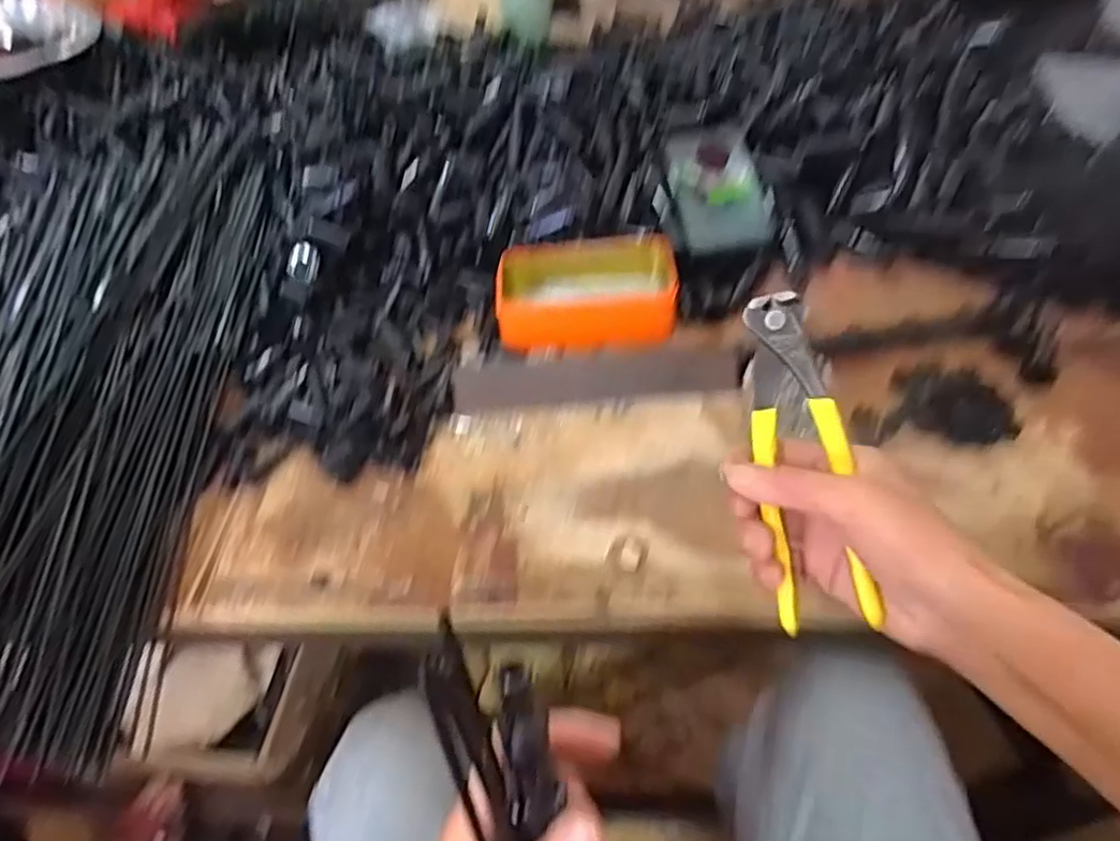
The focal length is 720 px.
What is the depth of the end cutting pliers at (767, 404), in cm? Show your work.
Edge pixels: (799, 295), (864, 619)
Actual size parallel to the image plane ≈ 16.5 cm
Apparent size = √((864 - 799)² + (619 - 295)²) = 330 px
Depth = focal length × actual size / apparent size = 720 × 16.5 / 330 = 36.0 cm
